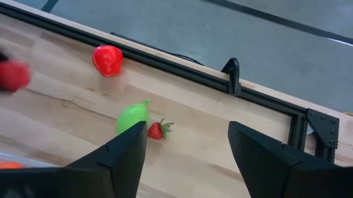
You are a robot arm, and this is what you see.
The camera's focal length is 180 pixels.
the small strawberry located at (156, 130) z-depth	12.5 in.
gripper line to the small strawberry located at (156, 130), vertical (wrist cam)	4.3 in down.
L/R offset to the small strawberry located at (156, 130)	1.7 in to the left.
